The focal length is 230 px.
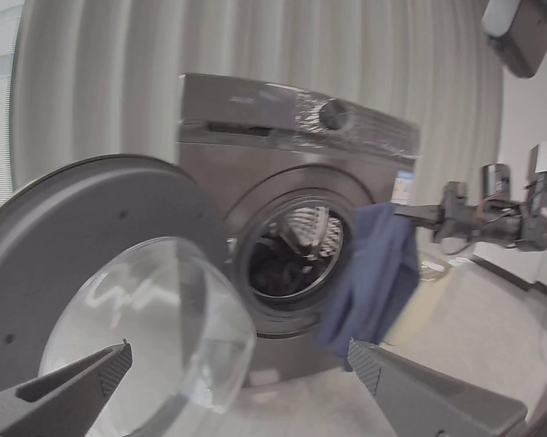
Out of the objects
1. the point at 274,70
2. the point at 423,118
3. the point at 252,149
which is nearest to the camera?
the point at 252,149

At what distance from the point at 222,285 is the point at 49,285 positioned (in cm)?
21.3

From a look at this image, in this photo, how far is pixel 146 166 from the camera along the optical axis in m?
0.193

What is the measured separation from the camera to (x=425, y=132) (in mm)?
1310

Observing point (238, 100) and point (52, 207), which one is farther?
point (238, 100)

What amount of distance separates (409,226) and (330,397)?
64.1 centimetres

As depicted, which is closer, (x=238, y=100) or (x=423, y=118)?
(x=238, y=100)

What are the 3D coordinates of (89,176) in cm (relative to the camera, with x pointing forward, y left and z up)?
(14.0, 13.7, 3.4)

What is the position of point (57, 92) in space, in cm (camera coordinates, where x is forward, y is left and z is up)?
(57.2, 77.9, 49.6)

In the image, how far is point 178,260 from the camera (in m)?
0.247

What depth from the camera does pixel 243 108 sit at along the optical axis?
1.271ft

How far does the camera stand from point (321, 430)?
527 millimetres

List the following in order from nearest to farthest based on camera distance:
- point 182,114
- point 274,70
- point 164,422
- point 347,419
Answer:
point 164,422, point 182,114, point 347,419, point 274,70

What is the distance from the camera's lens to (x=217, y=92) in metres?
0.368

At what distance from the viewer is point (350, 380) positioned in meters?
0.726

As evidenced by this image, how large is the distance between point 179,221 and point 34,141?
91.4cm

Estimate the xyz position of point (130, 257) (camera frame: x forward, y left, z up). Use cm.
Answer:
(18.6, 13.0, -3.6)

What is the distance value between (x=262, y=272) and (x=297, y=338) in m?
0.225

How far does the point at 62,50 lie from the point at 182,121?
31.31 inches

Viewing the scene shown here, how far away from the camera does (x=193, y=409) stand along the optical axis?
26.1cm

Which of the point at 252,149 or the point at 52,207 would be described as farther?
the point at 252,149

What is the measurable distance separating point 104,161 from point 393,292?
1.528 ft

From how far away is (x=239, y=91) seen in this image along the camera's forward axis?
1.251 ft
